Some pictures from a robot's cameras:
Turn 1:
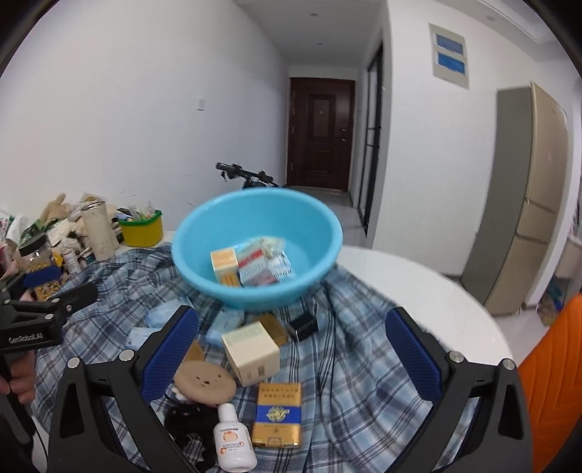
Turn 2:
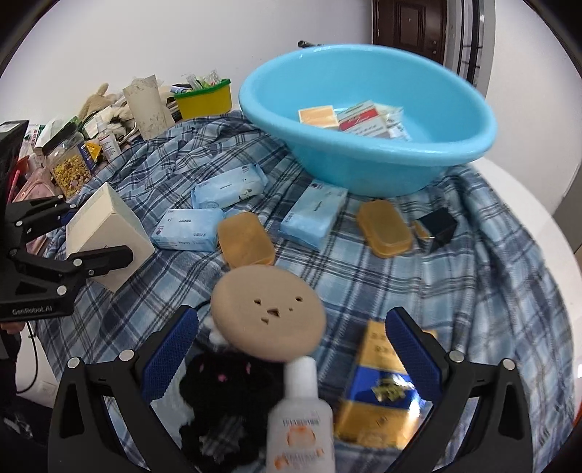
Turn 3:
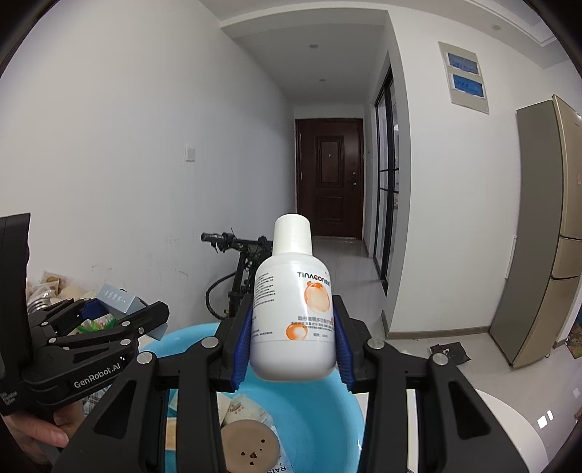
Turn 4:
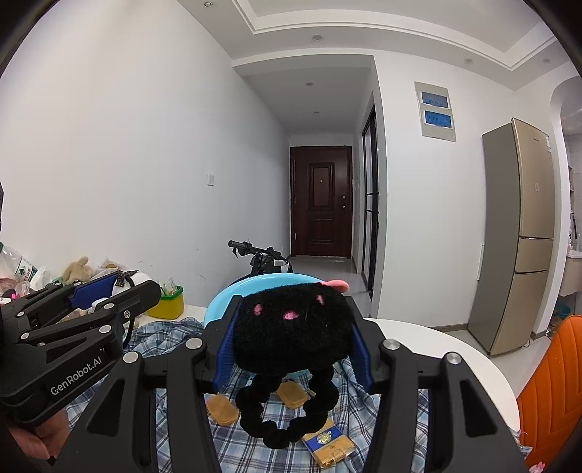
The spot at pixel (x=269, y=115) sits 276.1 centimetres from the camera.
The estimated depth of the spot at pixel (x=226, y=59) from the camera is 140.4 centimetres.
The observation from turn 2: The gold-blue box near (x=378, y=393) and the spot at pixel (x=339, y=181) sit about 19.9 centimetres from each other.
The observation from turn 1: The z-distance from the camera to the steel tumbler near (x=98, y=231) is 43.9 centimetres.
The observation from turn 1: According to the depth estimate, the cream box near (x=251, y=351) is 24.8 centimetres from the camera.
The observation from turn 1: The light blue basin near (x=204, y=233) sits 45.4 centimetres from the camera.
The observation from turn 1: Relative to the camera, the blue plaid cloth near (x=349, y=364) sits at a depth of 27.4 centimetres.
